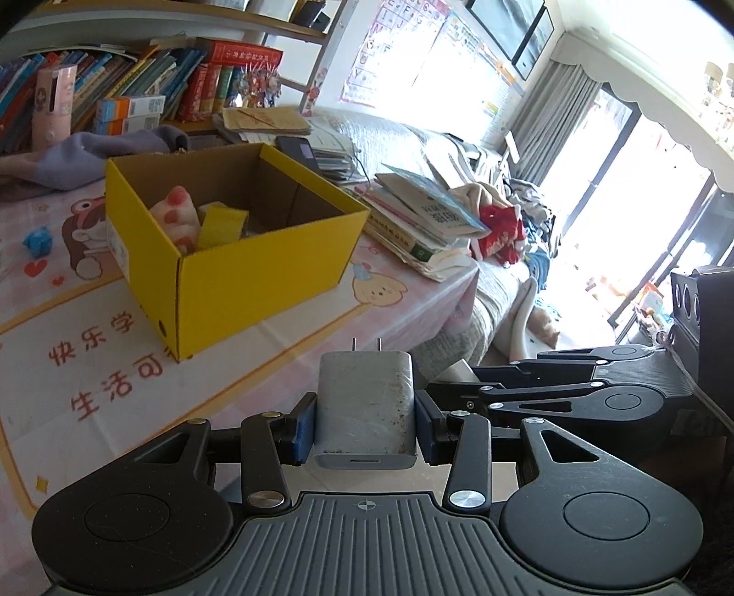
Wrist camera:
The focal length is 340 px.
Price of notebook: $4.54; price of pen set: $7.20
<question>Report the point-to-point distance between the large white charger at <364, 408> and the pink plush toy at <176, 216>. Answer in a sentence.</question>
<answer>Taking depth into account, the large white charger at <364, 408> and the pink plush toy at <176, 216> are 314 millimeters apart.</answer>
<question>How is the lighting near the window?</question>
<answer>Very bright and overexposed</answer>
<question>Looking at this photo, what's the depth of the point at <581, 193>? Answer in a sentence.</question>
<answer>Relative to the camera, the point at <581, 193> sits at a depth of 3115 millimeters.</answer>
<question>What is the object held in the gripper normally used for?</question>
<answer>Charging electronic devices</answer>
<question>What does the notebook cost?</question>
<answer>The notebook costs $4.54.</answer>
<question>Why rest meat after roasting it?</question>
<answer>Resting lets the juices settle so that less is lost when the meat is cut.</answer>
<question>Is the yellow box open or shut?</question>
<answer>The yellow box is open at the top.</answer>
